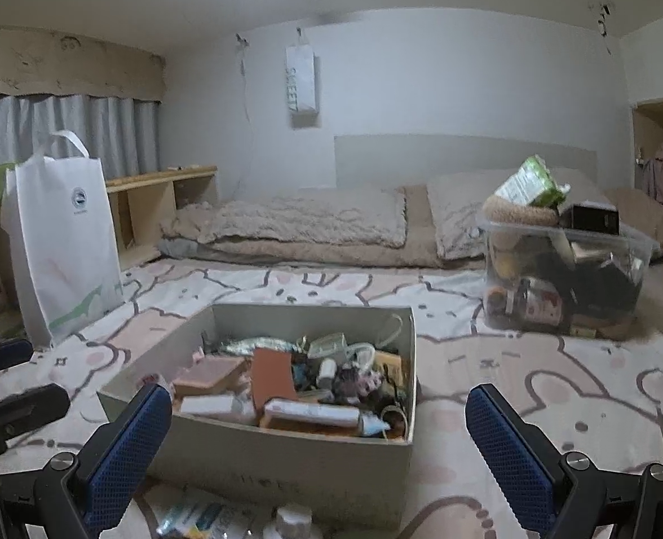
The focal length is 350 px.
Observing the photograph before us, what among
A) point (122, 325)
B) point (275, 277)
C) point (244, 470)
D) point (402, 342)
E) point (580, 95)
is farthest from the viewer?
point (580, 95)

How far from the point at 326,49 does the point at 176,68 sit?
0.757 meters

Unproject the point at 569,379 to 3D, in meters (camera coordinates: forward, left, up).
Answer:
(0.421, -0.364, -0.162)

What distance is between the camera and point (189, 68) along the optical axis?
1381mm

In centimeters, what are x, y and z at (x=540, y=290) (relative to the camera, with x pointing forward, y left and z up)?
(55.7, -38.4, -3.5)

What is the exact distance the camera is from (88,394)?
0.421m

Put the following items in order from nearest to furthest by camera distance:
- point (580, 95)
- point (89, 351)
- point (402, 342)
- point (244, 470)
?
point (244, 470)
point (402, 342)
point (89, 351)
point (580, 95)

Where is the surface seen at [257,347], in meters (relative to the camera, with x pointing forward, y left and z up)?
(0.398, 0.087, -0.092)

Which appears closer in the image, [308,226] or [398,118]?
[308,226]

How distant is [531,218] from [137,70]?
1.657m

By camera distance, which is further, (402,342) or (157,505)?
(402,342)

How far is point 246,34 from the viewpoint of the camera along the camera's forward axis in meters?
1.282

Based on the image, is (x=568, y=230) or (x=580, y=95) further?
(x=580, y=95)

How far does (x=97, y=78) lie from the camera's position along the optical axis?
1027mm

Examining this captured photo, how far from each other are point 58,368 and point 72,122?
1019 mm

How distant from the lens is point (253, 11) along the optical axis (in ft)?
3.638

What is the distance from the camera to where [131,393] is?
1.076 feet

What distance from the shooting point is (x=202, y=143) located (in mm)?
1496

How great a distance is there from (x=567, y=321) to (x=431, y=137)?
38.21 inches

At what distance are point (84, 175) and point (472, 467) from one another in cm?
85.1

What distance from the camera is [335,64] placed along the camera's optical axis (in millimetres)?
1268

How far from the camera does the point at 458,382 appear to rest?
18.27 inches

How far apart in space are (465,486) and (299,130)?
1402 mm
